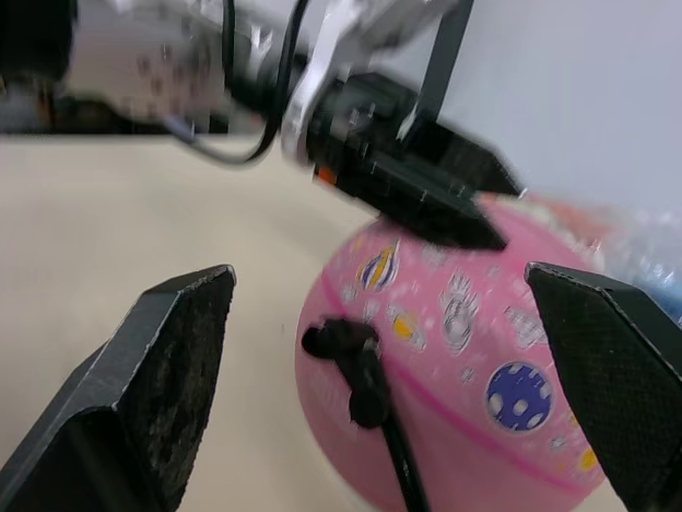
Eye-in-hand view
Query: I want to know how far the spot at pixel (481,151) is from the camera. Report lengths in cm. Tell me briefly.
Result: Along the camera's viewing axis, the spot at pixel (481,151) is 21.6 centimetres out.
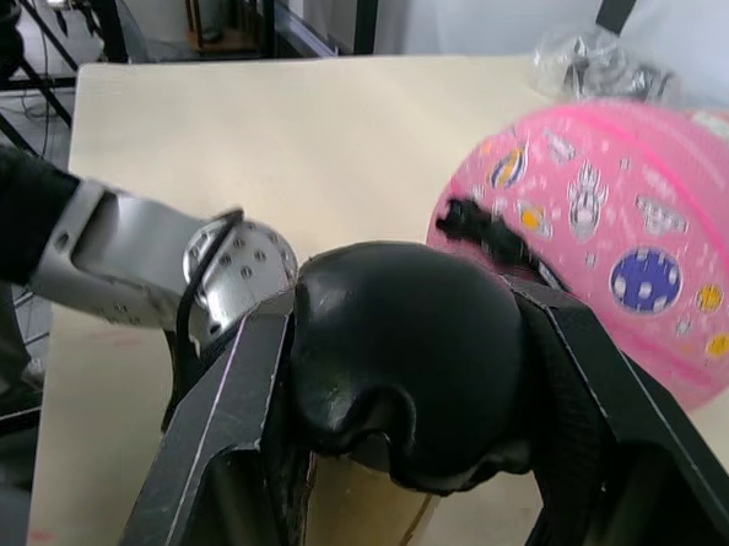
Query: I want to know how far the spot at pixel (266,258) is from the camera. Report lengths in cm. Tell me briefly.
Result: Along the camera's viewing axis, the spot at pixel (266,258) is 24.8 centimetres out.
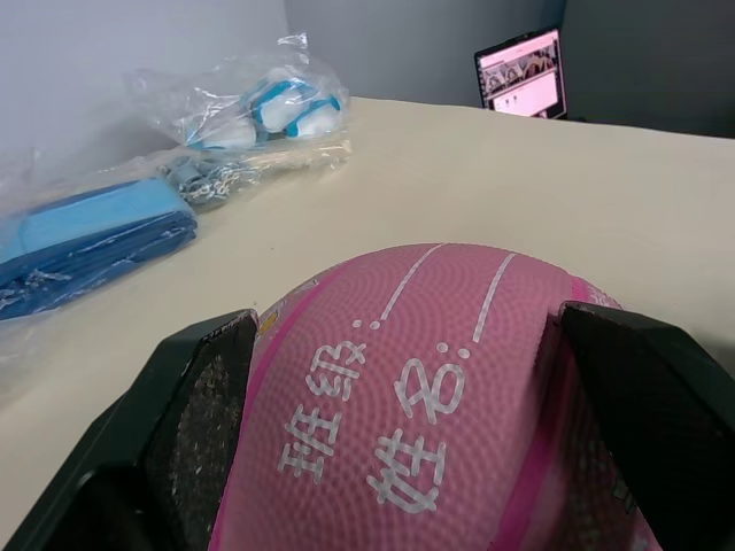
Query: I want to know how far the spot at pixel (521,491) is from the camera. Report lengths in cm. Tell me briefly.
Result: Along the camera's viewing axis, the spot at pixel (521,491) is 7.4 centimetres out.
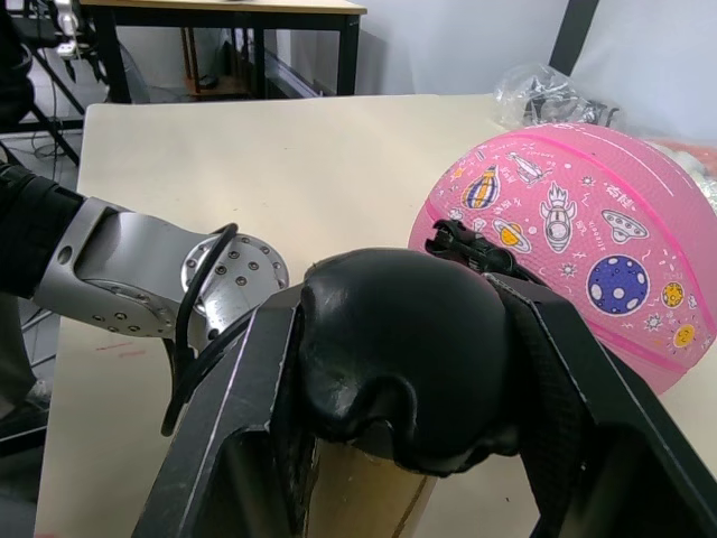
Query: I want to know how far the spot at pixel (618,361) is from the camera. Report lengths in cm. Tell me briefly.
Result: Along the camera's viewing axis, the spot at pixel (618,361) is 6.4 centimetres out.
